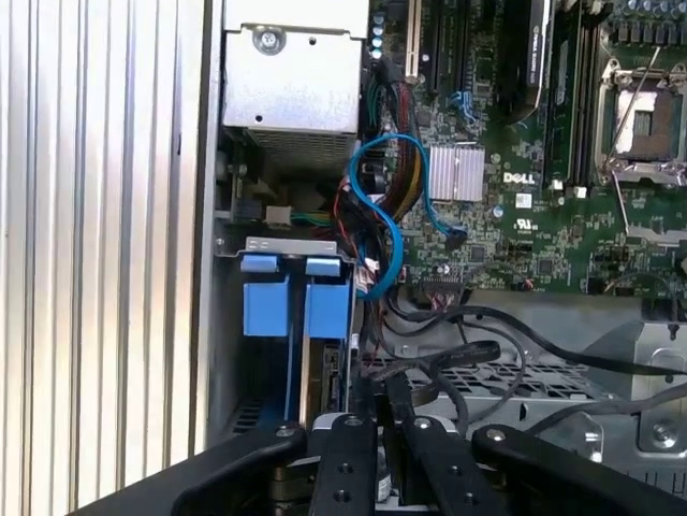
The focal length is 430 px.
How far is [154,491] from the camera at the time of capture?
0.269 feet

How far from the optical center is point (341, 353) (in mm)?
216

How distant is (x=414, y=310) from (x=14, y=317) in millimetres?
338

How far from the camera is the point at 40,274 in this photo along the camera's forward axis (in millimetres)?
354

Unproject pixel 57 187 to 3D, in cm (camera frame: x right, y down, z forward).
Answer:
(-23.9, -6.3, 35.0)

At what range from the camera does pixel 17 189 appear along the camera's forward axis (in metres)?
0.35

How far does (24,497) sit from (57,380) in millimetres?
107

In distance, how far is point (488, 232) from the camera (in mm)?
345

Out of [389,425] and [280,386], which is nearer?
[389,425]

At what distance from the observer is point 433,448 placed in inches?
3.88

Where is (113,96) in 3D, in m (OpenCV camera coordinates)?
(-0.193, -0.139, 0.350)

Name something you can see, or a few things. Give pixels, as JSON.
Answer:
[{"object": "blue cable", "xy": [386, 215]}]

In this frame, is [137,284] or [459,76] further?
[137,284]

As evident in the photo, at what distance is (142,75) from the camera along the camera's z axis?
13.85 inches

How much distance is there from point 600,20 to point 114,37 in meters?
0.39

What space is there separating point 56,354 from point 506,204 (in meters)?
0.40

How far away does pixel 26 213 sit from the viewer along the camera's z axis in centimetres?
35.0

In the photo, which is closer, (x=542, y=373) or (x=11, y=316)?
(x=542, y=373)
